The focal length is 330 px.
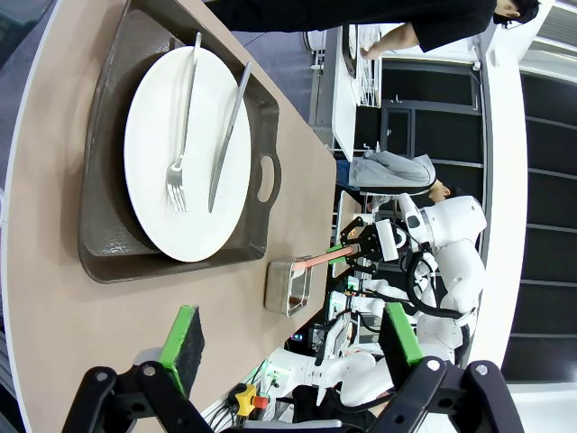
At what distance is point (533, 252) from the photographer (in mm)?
3387

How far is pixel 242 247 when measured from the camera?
54.5cm

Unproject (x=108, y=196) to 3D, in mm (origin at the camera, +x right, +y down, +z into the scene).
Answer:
(-169, -24, 277)

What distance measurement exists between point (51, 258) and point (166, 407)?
210 millimetres

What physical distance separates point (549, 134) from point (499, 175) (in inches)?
42.29

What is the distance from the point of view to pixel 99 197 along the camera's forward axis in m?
0.267

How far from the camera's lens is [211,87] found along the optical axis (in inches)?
15.14

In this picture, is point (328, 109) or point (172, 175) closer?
point (172, 175)

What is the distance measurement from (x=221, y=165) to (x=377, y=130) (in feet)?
14.681

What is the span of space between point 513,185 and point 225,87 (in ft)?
14.062

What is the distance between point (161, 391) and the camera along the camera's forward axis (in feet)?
0.290

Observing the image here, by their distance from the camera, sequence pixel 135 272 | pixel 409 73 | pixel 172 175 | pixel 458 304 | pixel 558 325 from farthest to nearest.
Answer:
1. pixel 409 73
2. pixel 558 325
3. pixel 458 304
4. pixel 172 175
5. pixel 135 272

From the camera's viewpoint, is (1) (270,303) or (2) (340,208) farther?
(2) (340,208)

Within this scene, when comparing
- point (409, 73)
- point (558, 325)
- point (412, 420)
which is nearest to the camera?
point (412, 420)

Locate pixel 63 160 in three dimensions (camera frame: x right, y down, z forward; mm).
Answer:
(-185, -51, 224)

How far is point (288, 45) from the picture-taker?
304.0 cm

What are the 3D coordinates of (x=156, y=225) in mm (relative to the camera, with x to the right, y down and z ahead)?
(-134, 4, 317)

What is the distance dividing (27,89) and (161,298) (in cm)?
27.1

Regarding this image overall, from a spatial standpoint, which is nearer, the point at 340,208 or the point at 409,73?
the point at 340,208

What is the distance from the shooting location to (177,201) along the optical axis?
355 millimetres

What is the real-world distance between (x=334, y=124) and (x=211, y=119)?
952 millimetres

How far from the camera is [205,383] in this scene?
463 mm

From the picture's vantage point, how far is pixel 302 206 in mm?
876
